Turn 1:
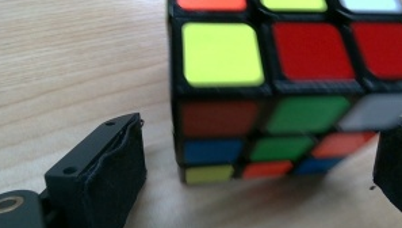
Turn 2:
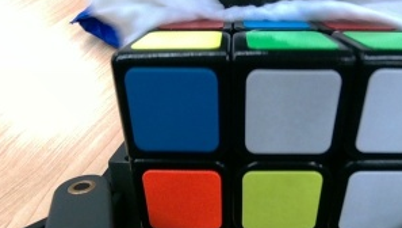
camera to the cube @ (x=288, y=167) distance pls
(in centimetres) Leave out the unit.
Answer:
6.1
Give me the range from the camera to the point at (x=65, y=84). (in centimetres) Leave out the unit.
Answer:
25.0
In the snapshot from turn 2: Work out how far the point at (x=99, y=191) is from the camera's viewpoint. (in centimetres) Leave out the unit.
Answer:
7.5
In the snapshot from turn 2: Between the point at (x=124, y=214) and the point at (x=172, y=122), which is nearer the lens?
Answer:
point at (x=172, y=122)
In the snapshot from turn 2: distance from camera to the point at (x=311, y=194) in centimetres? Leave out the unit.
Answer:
6.3
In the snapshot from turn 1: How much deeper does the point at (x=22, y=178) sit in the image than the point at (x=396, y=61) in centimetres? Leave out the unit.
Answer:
4.3
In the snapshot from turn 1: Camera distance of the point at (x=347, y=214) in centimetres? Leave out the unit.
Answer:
9.8
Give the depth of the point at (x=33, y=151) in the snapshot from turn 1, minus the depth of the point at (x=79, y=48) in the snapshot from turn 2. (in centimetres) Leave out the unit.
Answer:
-17.2
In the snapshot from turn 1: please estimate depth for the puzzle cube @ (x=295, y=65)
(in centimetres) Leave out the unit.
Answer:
5.7
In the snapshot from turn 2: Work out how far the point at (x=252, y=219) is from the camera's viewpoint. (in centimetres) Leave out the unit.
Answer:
6.8
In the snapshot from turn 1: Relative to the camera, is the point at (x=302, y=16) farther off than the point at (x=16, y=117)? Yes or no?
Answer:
No.
